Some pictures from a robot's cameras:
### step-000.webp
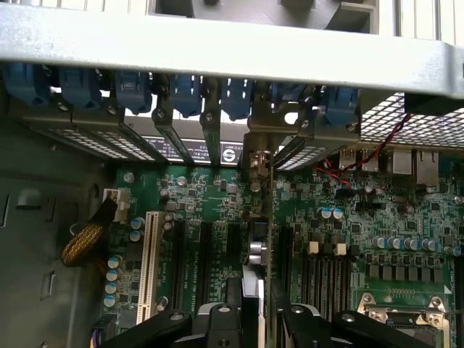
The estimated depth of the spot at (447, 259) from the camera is 22.8cm.
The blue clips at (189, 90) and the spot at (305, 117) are 5.1cm apart.
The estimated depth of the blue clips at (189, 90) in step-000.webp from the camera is 10.6cm.
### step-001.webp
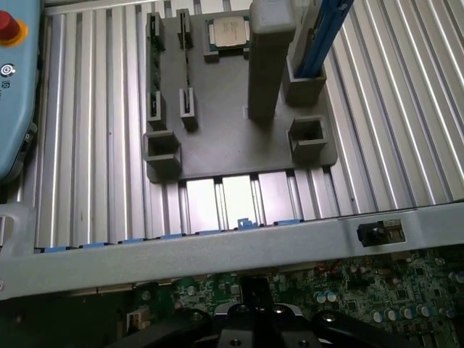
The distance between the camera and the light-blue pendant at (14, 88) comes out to 31.3cm.
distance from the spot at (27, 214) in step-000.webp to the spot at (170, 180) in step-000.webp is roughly 10.6cm
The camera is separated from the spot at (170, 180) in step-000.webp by 22.8cm.
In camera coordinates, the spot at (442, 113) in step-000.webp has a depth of 10.1cm.
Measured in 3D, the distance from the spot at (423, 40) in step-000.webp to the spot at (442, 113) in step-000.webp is 3.1cm.
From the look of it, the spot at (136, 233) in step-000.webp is 21.7cm from the camera.
